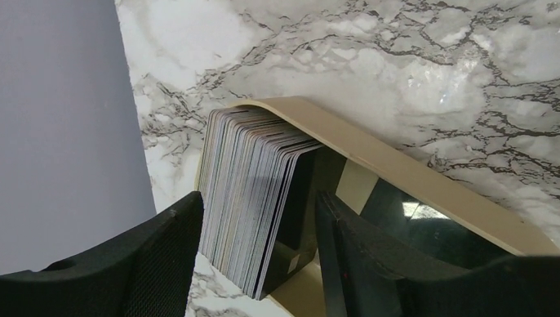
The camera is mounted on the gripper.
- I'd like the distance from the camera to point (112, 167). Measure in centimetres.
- Around 33.6 cm.
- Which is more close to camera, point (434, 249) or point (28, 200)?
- Point (434, 249).
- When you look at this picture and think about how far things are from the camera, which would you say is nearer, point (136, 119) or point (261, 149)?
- Point (261, 149).
